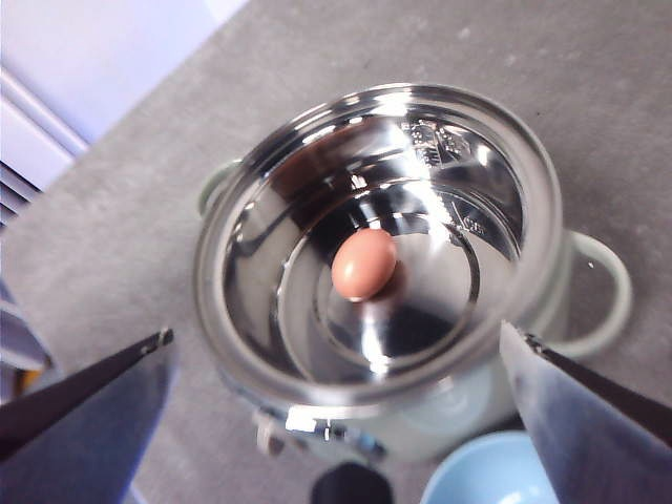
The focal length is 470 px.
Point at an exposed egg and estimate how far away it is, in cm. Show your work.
Pixel: (364, 264)
Opposite edges: (344, 298), (385, 231)
Size in the image = √((385 − 344)² + (298 − 231)²) = 79 px
Physical size ≈ 5.8 cm
Distance from the camera = focal length × physical size ÷ size in the image = 470 × 5.8 ÷ 79 = 34.5 cm
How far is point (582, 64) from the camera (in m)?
0.475
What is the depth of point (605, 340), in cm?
22.5
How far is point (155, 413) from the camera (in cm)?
11.2
